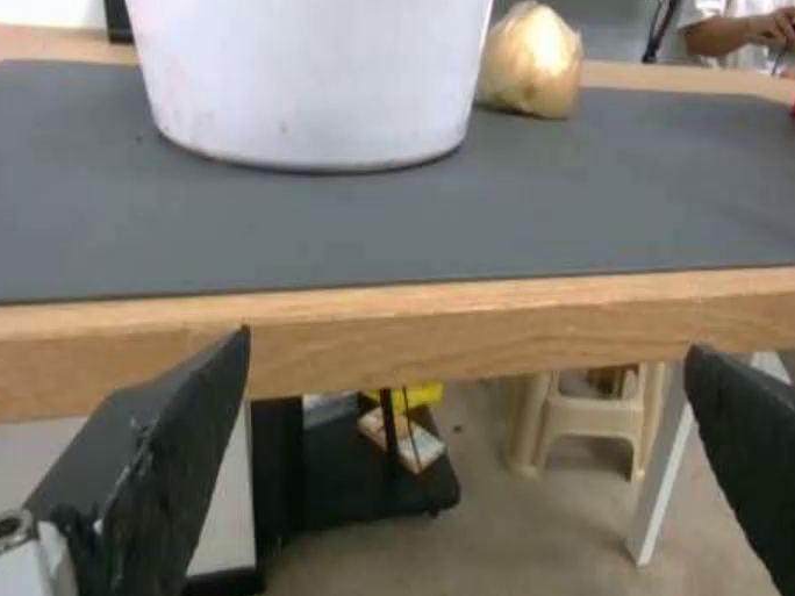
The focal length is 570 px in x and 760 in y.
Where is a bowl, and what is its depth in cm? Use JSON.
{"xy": [313, 49], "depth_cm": 26.4}
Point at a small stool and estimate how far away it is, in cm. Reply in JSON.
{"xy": [592, 419], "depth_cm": 139.5}
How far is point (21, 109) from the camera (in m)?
0.351
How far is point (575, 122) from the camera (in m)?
0.462
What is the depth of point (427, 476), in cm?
128.0
